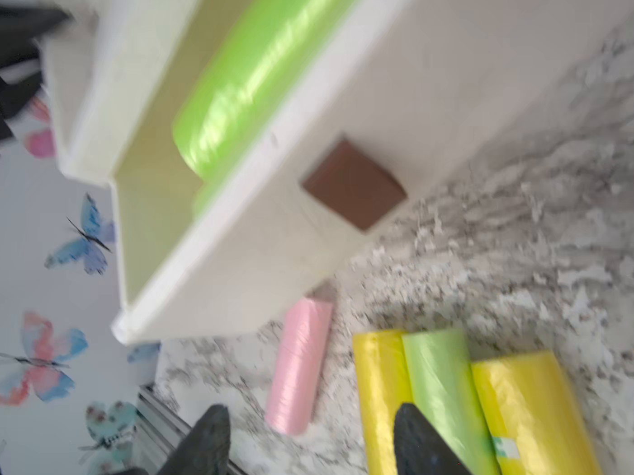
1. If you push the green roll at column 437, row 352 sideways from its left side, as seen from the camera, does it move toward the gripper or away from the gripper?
Away from the gripper.
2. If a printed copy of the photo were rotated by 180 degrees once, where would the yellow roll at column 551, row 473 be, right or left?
Left.
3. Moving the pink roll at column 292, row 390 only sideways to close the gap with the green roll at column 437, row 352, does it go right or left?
Right.
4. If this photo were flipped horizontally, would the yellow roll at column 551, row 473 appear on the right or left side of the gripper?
Left.
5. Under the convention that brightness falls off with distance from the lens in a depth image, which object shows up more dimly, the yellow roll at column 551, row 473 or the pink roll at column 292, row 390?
The pink roll.
